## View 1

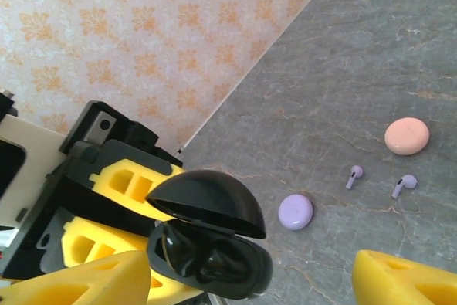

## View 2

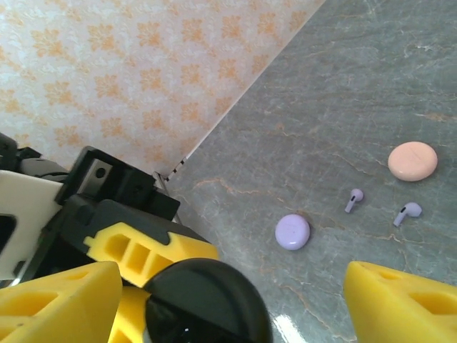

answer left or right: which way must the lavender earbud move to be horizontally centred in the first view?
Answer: left
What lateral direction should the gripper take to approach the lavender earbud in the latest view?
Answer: right
